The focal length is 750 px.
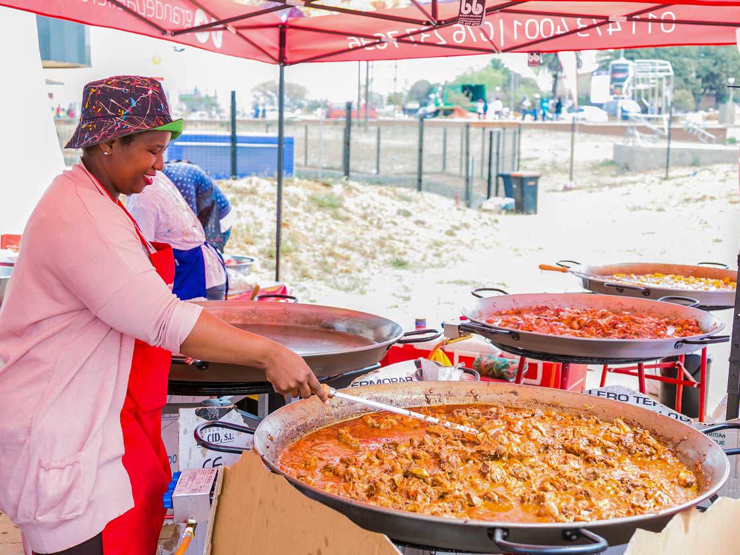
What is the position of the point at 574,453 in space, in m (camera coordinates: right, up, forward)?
(0.56, -0.48, 2.06)

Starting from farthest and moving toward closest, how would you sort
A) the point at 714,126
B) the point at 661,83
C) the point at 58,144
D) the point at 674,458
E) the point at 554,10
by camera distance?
the point at 661,83 > the point at 714,126 > the point at 58,144 > the point at 554,10 > the point at 674,458

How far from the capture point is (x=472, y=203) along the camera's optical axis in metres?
17.6

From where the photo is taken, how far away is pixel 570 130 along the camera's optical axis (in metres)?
28.3

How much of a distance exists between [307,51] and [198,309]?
442cm

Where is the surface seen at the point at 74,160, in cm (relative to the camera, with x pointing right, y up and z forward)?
(-582, 231, 1481)

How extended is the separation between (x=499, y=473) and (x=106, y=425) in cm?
101

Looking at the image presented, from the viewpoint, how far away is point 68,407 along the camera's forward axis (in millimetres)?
1838

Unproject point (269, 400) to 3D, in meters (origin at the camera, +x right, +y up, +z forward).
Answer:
(-0.41, -0.50, 3.07)

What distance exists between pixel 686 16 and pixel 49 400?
4311mm

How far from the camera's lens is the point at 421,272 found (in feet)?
41.1

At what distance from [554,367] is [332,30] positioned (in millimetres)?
2836

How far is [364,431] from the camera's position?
228 centimetres

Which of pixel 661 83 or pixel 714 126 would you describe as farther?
pixel 661 83

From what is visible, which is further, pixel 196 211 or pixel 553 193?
pixel 553 193

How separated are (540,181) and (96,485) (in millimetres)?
21705

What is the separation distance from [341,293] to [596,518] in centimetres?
957

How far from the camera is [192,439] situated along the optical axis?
2.56 metres

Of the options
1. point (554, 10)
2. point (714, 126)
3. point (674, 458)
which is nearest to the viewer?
point (674, 458)

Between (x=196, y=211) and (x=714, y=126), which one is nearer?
(x=196, y=211)

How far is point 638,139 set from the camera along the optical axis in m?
24.8

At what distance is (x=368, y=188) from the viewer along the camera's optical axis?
1623cm

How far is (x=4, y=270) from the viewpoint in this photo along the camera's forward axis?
4.93m
